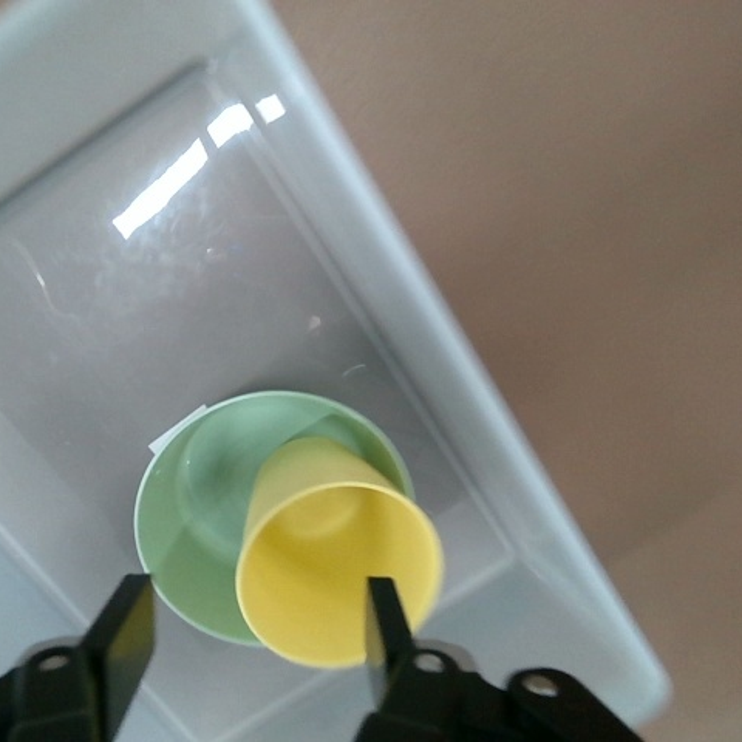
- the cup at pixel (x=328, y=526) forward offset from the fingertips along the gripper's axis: 127 millimeters
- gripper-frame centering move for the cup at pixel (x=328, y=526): Right by 25 millimeters and down by 21 millimeters
